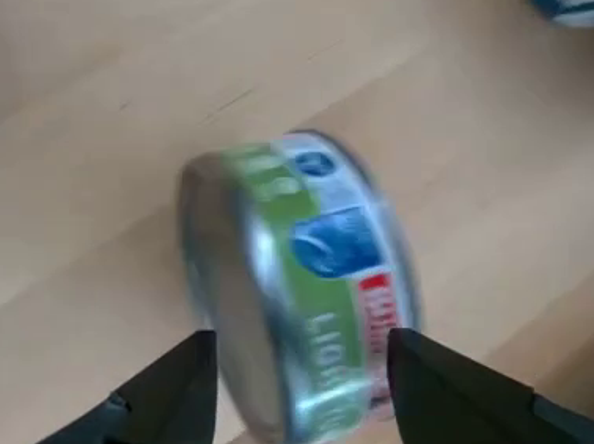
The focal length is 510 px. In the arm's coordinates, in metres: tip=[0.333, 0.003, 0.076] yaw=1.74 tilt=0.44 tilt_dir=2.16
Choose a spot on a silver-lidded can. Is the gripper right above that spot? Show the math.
Silver-lidded can: at (302, 287)
Where the gripper would land: (274, 346)
Error right in the picture ≈ 0.004 m
Error up in the picture ≈ 0.013 m
Picture right, in the arm's axes = (cos(yaw), sin(yaw)) = (cos(1.74), sin(1.74)) = (-0.168, 0.986)
Picture up, in the arm's axes = (-sin(yaw), cos(yaw)) = (-0.986, -0.168)
Move = error right × picture right + error up × picture up = 0.004 × (-0.168, 0.986) + 0.013 × (-0.986, -0.168) = (-0.013, 0.002) m
Target = tip + move = (0.333, 0.003) + (-0.013, 0.002) = (0.320, 0.005) m
Distance to move = √((-0.013)² + 0.002²) = 0.013 m
Lined up (within 0.02 m)? 0.013 < 0.02, so yes
